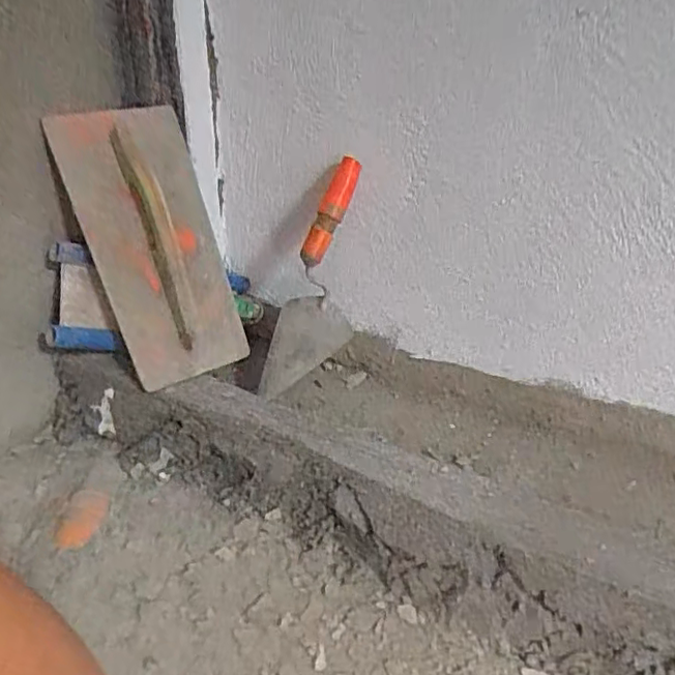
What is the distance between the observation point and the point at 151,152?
0.73 meters

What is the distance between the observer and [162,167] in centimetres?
74.0

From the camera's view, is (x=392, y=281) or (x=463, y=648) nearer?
(x=463, y=648)

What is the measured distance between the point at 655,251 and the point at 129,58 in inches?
24.80

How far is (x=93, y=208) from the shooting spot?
2.282 ft

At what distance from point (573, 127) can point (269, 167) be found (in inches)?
14.56

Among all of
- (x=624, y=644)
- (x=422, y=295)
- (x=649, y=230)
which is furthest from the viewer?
(x=422, y=295)

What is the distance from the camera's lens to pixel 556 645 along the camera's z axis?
1.767 feet

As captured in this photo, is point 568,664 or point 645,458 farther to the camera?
point 645,458

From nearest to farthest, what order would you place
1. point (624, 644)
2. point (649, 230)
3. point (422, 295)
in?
point (624, 644) < point (649, 230) < point (422, 295)

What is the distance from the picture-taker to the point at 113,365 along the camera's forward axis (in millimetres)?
763

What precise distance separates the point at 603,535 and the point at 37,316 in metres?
0.64

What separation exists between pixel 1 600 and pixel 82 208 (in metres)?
0.50

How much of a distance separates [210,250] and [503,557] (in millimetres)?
484

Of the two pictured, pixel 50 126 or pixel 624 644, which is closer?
pixel 624 644

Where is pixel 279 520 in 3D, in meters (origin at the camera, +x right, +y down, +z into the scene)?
(-0.062, 0.194, 0.669)

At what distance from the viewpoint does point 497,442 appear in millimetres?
805

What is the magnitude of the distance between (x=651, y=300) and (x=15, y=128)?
70.5 centimetres

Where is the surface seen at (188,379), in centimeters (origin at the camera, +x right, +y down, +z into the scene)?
(-17.5, 4.9, 74.3)

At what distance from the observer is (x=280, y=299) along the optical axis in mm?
918

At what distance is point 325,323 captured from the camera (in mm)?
805

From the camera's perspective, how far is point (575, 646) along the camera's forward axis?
53.3 cm

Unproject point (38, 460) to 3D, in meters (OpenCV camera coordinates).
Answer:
(-0.353, 0.145, 0.744)
